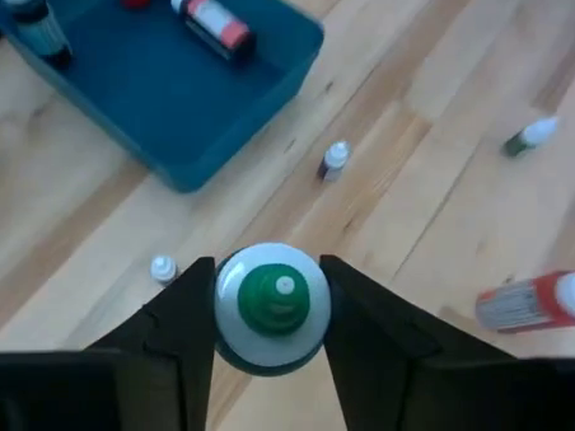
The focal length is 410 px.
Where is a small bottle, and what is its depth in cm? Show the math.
Position in the image: (560, 299)
Opposite edges: (554, 272), (560, 327)
Size in the image = √((560 − 554)² + (327 − 272)²) = 55 px
Physical size ≈ 3.5 cm
Distance from the camera = focal length × physical size ÷ size in the image = 410 × 3.5 ÷ 55 = 26.1 cm
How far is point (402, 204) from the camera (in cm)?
36.4
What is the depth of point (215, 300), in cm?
9.2
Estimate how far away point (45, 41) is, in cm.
37.2
